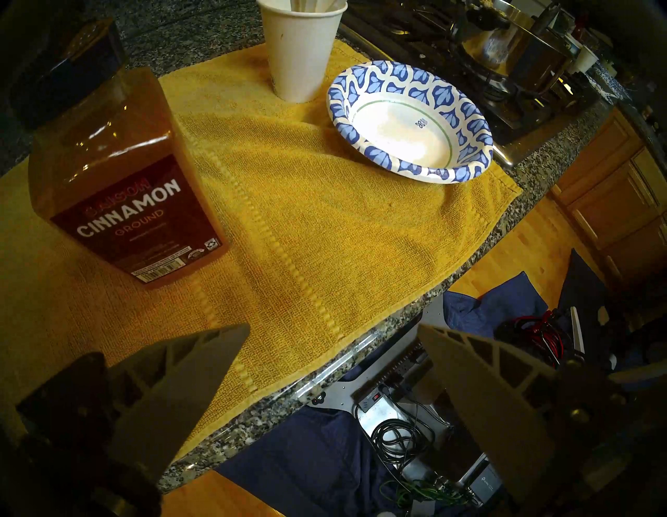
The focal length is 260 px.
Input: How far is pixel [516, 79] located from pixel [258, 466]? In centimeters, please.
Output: About 123.1 centimeters.
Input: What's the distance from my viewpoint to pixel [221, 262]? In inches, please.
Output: About 7.9 inches.
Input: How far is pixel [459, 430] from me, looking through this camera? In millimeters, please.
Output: About 789 millimeters.
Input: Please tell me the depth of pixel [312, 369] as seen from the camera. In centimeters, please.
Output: About 18.2 centimeters.
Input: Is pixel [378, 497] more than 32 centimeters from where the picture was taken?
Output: Yes.
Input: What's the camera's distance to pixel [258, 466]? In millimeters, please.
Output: About 791 millimeters.
